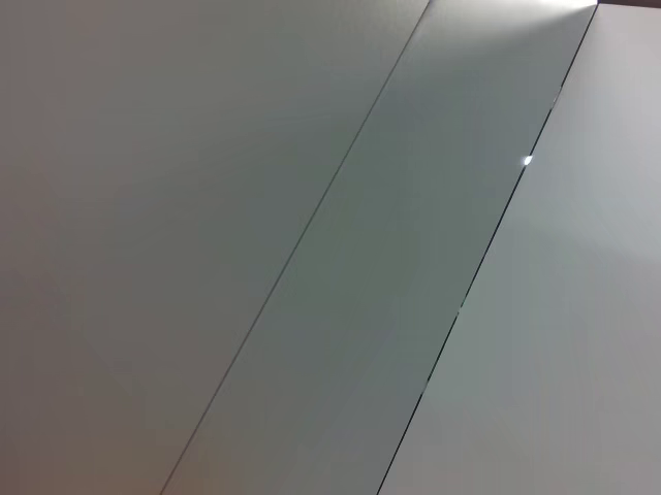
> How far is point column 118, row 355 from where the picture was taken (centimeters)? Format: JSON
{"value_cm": 43.0}
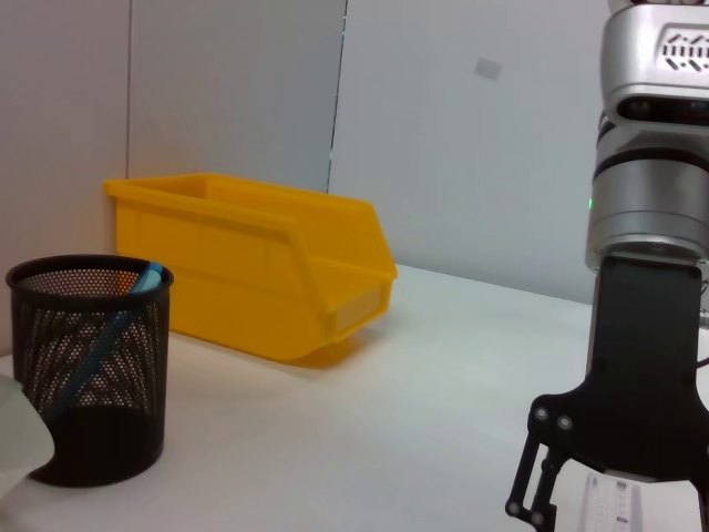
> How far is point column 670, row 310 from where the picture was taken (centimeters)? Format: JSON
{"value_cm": 27.8}
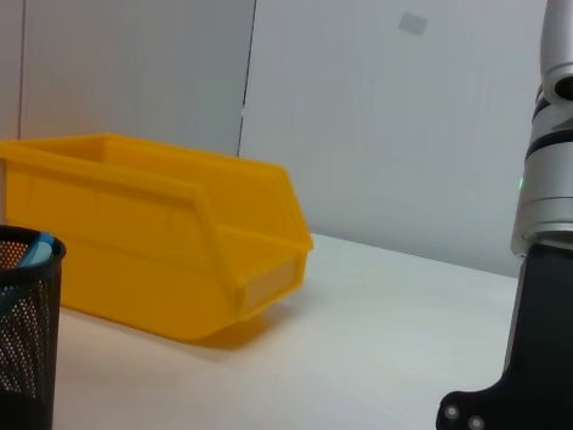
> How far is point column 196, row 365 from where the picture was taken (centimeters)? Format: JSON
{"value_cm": 50.0}
